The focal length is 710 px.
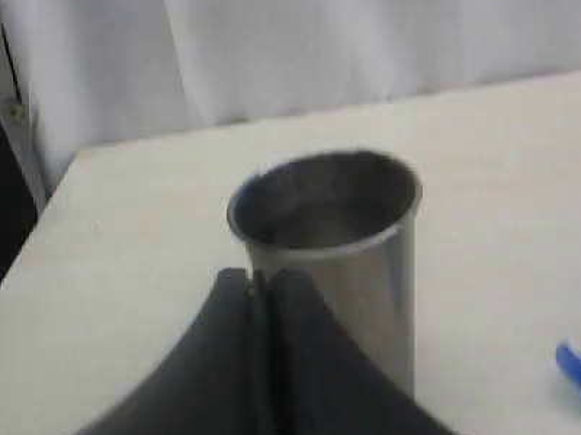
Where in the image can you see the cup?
(331, 248)

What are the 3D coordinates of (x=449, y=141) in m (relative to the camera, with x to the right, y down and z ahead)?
(0.131, -0.063, 0.587)

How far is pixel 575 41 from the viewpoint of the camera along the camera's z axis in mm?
654

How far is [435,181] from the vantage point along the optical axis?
53.8 cm

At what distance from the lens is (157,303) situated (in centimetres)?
48.0

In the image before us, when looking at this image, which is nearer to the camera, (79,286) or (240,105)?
(79,286)

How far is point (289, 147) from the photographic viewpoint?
2.094 ft

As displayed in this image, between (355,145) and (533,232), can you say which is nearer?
(533,232)

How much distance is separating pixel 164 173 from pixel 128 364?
24.5cm

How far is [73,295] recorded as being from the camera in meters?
0.510

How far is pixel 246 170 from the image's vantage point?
61.8 centimetres

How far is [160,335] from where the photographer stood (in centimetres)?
45.3

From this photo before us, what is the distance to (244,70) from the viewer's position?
2.195 ft

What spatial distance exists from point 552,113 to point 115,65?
1.291 ft

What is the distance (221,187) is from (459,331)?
0.859 feet

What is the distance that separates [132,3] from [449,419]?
458mm

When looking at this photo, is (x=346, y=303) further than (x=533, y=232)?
No

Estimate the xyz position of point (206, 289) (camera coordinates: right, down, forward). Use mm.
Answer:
(-56, 48, 483)
